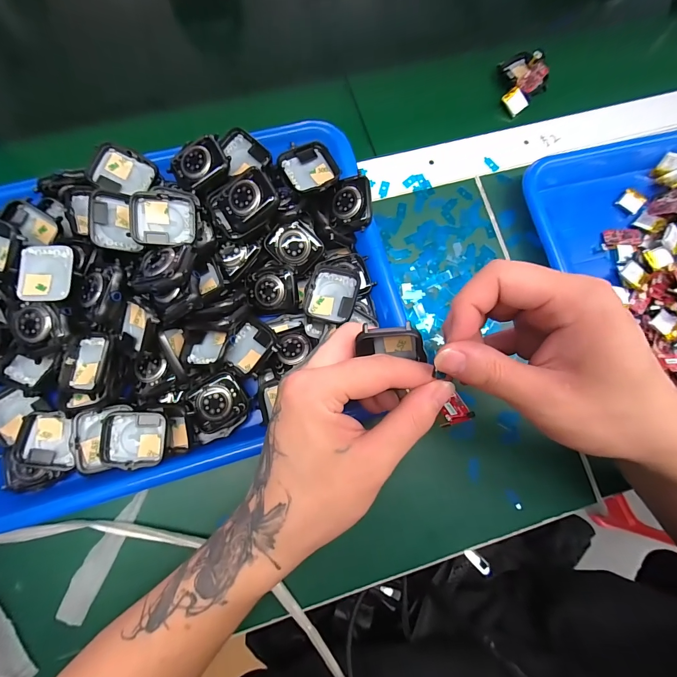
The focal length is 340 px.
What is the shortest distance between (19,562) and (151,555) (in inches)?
3.47

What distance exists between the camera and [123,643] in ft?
0.575

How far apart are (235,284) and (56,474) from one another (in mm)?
186

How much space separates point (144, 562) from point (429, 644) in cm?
23.5

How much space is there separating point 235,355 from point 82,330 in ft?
0.350

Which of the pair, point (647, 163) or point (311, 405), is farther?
point (647, 163)

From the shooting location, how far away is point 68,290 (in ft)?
0.754

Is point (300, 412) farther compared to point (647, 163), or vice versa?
point (647, 163)

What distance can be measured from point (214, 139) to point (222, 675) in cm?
54.9

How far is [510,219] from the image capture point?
0.315 m

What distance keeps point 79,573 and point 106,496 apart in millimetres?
70

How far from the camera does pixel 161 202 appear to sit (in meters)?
0.248

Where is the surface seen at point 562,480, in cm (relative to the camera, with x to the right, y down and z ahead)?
(18.3, 11.6, 27.8)

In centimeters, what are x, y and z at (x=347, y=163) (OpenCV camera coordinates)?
(0.7, -14.7, 28.4)

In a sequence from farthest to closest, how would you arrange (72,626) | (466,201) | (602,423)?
(466,201) → (72,626) → (602,423)

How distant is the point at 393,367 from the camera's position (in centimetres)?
17.1

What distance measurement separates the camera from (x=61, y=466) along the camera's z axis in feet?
0.793

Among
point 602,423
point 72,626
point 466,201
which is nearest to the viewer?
point 602,423

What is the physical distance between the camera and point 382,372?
169mm

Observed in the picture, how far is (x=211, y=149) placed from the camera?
257 mm

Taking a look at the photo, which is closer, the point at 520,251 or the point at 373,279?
the point at 373,279

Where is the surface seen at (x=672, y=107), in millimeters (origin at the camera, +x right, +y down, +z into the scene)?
(349, -242, 355)

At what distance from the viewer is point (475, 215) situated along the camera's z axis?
0.312 m
